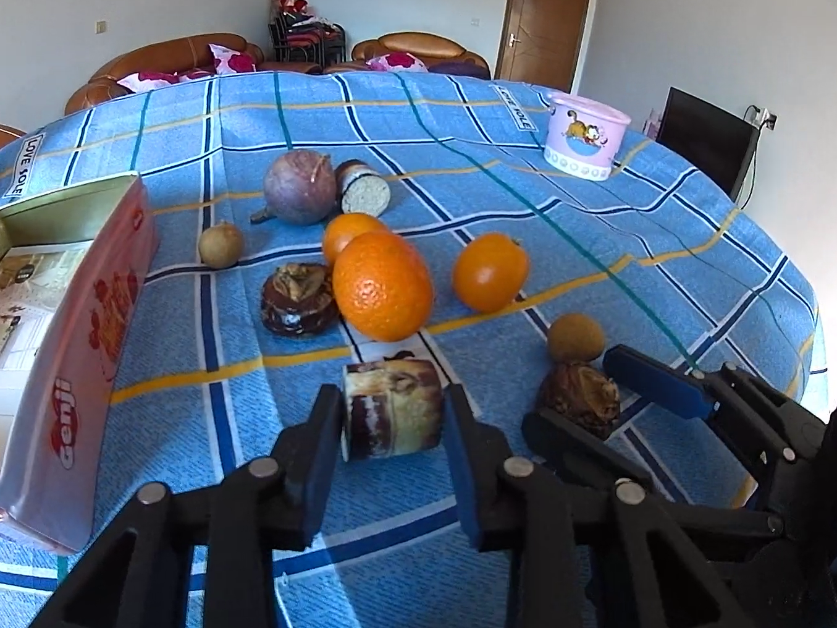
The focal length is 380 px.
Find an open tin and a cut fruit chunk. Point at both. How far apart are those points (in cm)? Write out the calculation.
Open tin: at (87, 335), depth ~ 11.3 cm
Cut fruit chunk: at (393, 410), depth ~ 10.7 cm
Offset in the image plane ~ 12.1 cm
Depth offset = 11.3 - 10.7 = 0.6 cm
Total distance = sqrt(offset in the image plane**2 + depth offset**2) = sqrt(12.1**2 + 0.6**2) = 12.1 cm
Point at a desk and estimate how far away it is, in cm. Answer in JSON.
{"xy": [618, 224], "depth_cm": 29.0}
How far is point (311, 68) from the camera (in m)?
2.918
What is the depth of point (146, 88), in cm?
160.0
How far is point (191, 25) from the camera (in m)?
2.213
